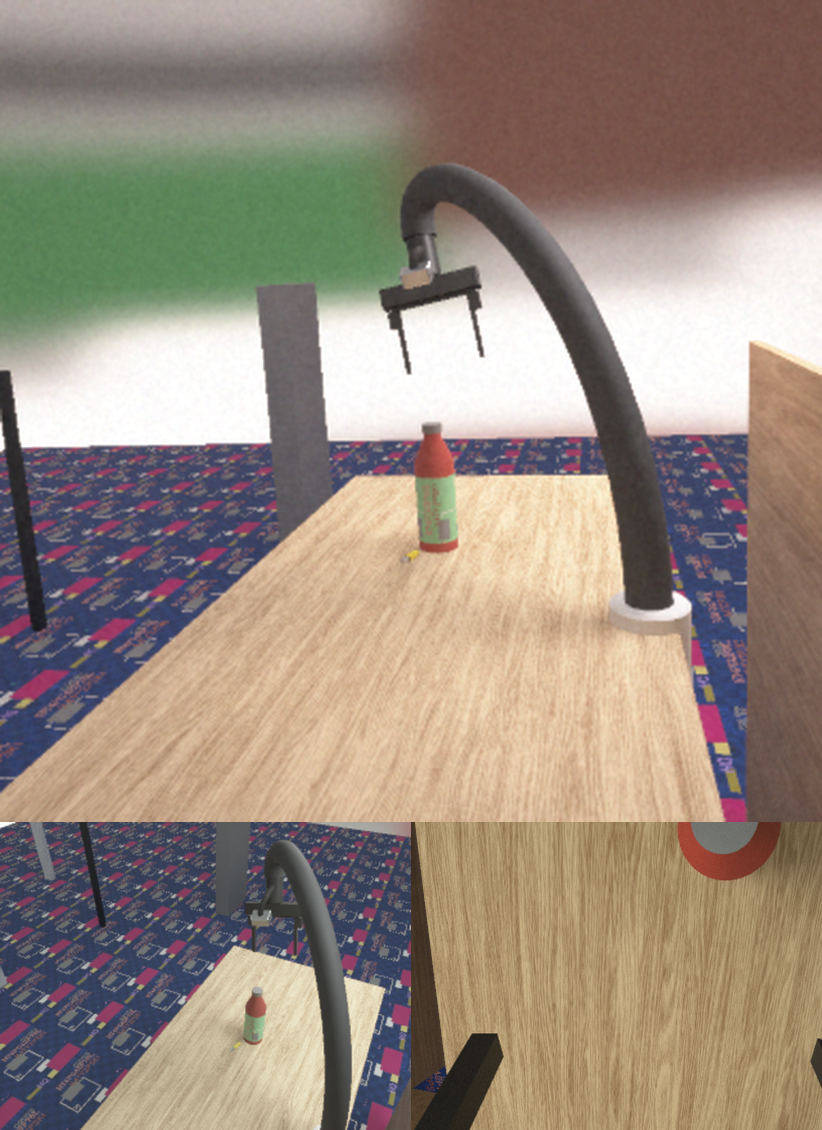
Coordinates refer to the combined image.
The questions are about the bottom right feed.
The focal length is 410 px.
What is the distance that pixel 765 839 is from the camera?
0.217 metres

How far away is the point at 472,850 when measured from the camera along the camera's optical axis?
1.413 feet

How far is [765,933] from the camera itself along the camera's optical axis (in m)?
0.369

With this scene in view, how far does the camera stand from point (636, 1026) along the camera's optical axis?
432 mm

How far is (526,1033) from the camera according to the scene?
1.552 ft

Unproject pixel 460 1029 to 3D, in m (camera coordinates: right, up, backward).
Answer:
(-0.182, -0.064, -0.497)

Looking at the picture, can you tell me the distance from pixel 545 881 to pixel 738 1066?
271 millimetres

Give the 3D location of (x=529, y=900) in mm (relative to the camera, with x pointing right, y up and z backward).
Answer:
(-87, 75, -428)

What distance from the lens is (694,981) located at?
400mm

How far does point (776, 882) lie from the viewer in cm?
35.5

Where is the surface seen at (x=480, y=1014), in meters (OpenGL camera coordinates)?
(-0.156, -0.045, -0.484)

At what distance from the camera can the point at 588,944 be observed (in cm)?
42.2

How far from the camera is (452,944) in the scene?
46.8 centimetres
